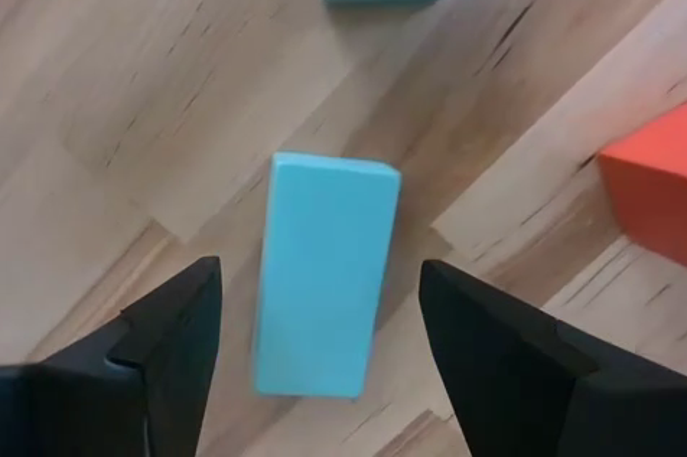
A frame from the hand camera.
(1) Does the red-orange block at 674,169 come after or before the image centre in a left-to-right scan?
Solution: after
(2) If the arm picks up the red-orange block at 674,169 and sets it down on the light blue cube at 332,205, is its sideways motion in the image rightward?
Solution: no
